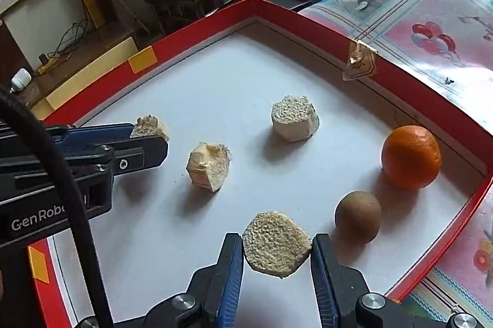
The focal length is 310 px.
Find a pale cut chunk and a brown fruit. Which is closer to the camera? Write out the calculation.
Pale cut chunk: at (275, 245), depth: about 11.6 cm
Brown fruit: at (358, 213), depth: about 13.8 cm
Depths: 11.6 < 13.8
Closer: pale cut chunk
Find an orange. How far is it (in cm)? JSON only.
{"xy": [410, 151], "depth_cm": 14.4}
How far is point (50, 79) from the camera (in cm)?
132.3
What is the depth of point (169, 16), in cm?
134.3
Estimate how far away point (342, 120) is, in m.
0.198
